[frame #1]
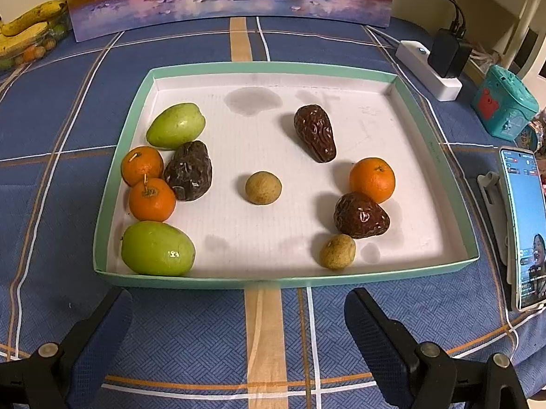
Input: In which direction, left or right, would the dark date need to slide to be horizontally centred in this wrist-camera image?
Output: right
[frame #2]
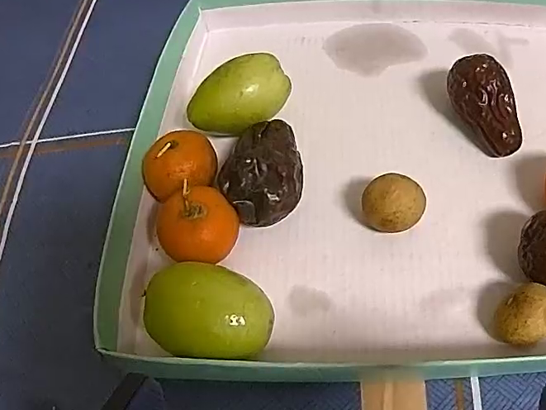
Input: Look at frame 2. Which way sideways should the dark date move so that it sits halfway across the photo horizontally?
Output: left
